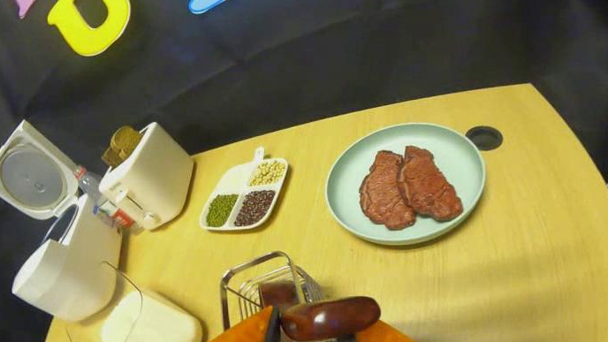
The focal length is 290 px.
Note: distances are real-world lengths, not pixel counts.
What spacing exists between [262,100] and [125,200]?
383mm

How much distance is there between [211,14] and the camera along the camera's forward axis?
1.607 ft

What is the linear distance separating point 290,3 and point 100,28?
1.704ft

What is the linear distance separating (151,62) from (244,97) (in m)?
0.27

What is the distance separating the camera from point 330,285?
289 millimetres

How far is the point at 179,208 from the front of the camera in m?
0.54

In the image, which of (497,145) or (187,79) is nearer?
(497,145)

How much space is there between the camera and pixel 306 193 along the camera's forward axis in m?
0.42

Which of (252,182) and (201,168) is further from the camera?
(201,168)

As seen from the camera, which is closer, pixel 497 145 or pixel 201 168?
pixel 497 145

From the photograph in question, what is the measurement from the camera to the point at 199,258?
0.42 meters

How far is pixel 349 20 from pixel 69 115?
91.8 centimetres

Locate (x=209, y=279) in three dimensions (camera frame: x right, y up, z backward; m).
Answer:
(-0.140, -0.181, -0.376)

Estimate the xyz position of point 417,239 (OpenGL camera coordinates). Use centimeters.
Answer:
(11.4, -7.5, -25.9)

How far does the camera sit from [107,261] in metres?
0.45

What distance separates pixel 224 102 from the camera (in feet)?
2.13

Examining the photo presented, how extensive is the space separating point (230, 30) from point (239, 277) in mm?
527

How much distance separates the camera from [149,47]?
557 mm

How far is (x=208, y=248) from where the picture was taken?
0.43m

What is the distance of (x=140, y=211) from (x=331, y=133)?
0.41 metres

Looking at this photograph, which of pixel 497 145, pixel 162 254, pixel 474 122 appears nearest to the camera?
pixel 497 145

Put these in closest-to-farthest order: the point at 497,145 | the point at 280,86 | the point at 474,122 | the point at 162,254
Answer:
1. the point at 497,145
2. the point at 474,122
3. the point at 162,254
4. the point at 280,86

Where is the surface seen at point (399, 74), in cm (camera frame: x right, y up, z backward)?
(18.9, 21.9, -51.3)
